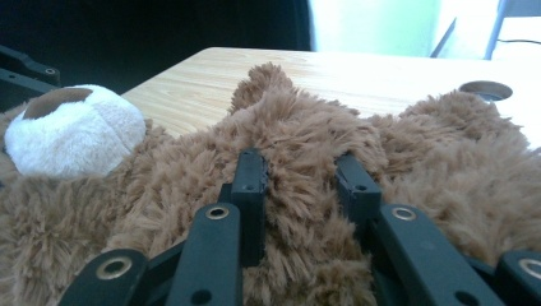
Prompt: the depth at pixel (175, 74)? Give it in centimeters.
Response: 56 cm.

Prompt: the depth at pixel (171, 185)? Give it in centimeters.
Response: 11 cm.

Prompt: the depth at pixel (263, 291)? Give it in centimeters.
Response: 8 cm.

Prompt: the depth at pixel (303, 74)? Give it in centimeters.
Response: 44 cm.

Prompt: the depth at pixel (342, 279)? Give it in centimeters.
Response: 8 cm.

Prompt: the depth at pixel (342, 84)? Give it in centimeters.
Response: 39 cm.

